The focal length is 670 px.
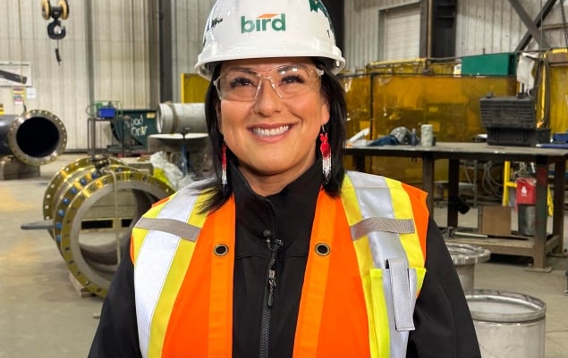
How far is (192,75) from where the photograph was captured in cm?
1396

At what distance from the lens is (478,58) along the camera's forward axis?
32.7 ft

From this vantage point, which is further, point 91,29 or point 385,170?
point 91,29

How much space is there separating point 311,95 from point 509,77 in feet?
26.9

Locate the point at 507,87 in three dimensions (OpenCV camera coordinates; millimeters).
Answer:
(2973, -1226, 8945)

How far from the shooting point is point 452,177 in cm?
702

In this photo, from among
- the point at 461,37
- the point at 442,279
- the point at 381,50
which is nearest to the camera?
the point at 442,279

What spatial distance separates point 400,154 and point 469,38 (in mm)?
6930

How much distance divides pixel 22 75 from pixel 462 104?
11747 millimetres

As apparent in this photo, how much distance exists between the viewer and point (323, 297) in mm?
1242

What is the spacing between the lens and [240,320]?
4.14ft

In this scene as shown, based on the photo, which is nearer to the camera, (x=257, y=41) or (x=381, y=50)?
(x=257, y=41)

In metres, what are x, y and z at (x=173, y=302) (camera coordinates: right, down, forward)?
(-0.21, 0.24, 1.27)

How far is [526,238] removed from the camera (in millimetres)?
6153

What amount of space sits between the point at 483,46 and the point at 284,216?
11431 mm

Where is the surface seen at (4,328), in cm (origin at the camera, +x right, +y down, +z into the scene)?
(-184, 99, 434)

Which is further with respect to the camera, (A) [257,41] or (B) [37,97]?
(B) [37,97]

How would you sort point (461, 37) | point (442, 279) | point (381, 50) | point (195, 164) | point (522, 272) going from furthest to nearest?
point (381, 50), point (461, 37), point (195, 164), point (522, 272), point (442, 279)

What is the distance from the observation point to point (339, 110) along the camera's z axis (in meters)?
1.50

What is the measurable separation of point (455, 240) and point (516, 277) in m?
0.65

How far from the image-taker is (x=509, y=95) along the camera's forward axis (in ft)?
29.2

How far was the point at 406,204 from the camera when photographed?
4.54 ft

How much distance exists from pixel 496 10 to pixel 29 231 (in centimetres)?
853
